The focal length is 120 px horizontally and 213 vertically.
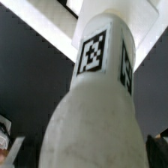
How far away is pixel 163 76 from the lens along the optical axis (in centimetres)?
20.1

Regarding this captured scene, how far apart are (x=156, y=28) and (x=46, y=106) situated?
0.825ft

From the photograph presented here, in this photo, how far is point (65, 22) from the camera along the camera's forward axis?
0.520 feet

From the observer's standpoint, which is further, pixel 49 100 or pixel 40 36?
pixel 49 100

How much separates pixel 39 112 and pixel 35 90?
5.2 centimetres

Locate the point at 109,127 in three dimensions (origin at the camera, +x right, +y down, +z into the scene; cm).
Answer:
(1.0, 1.1, 5.2)

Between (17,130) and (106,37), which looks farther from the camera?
(17,130)

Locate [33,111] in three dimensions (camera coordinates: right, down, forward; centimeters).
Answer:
(-13.9, 4.3, 31.8)

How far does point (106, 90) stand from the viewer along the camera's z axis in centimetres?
6.4

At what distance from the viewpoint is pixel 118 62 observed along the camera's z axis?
7.7cm

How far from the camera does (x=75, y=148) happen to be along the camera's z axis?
48 millimetres

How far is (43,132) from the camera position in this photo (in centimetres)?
36.3

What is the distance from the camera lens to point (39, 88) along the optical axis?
26.9 centimetres

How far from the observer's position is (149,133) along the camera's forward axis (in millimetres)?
279

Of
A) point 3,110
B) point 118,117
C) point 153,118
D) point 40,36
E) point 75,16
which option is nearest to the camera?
point 118,117

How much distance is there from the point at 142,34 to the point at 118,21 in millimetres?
30

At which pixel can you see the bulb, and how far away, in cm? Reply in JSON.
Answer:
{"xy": [94, 105], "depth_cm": 5.7}
